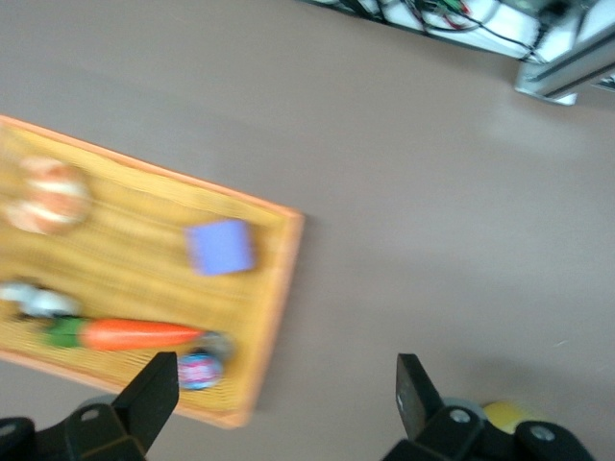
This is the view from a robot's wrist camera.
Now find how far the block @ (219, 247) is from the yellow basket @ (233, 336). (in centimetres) 14.4
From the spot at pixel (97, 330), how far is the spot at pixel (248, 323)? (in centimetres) 19.6
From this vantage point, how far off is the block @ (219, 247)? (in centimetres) 44.8
